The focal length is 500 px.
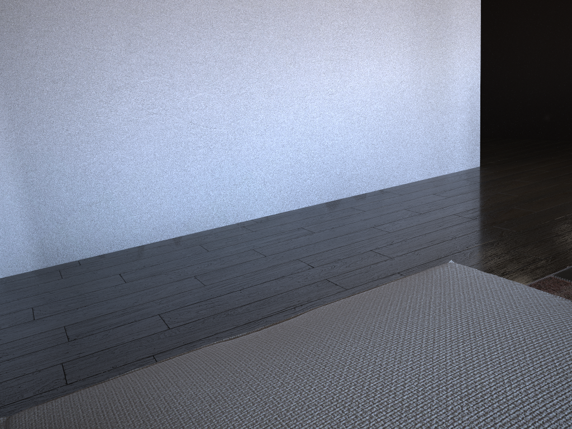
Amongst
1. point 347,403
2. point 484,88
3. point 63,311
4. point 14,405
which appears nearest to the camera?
point 347,403

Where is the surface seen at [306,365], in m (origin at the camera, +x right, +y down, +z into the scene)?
(0.03, 0.23, 0.76)

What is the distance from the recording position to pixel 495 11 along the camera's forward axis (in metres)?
5.40

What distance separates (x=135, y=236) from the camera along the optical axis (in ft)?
9.33

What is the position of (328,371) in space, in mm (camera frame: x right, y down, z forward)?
(63, 226, 726)

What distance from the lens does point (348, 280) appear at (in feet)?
6.81

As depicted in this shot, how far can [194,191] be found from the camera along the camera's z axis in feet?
9.73

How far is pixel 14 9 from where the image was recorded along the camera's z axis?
2.36 metres

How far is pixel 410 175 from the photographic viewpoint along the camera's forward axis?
380 cm

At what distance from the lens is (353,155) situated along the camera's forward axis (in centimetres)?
350

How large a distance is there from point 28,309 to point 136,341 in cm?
68

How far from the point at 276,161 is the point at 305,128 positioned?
30cm

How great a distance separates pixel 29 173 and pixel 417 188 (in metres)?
2.51

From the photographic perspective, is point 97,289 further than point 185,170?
No

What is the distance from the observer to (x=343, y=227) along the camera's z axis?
2829mm

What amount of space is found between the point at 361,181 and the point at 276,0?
52.8 inches

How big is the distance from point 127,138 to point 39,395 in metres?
1.59

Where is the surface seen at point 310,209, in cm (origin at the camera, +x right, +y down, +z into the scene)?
(16, -6, 331)

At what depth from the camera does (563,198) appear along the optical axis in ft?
9.80

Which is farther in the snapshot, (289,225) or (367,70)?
(367,70)

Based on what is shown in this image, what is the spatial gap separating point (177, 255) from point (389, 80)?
6.52 feet

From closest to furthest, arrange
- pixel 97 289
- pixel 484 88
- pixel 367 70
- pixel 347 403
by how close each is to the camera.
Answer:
pixel 347 403 → pixel 97 289 → pixel 367 70 → pixel 484 88

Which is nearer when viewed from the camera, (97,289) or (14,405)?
(14,405)
